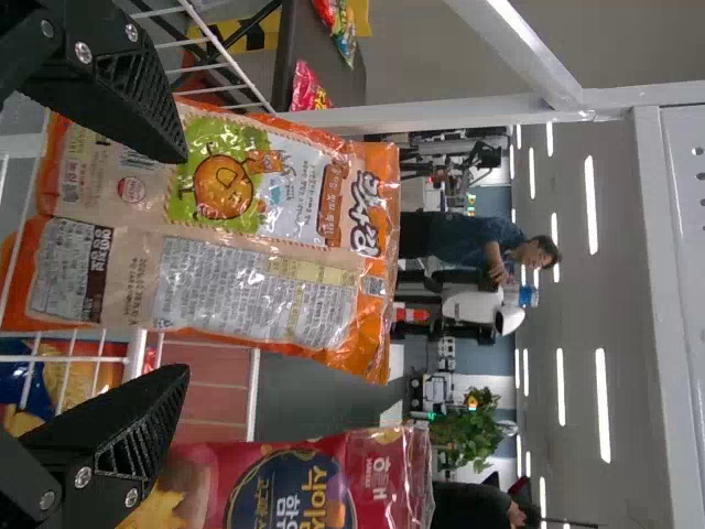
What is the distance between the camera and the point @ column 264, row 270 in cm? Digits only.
24.8
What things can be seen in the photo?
Snack bags, two gripper fingers, a white wire rack, a person, a green plant, a white robot-like machine and ceiling lights are in view.
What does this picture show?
A black robotic gripper is next to packaged snacks on a white wire rack, with a person and equipment in a room behind, all seen sideways.
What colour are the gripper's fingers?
Black
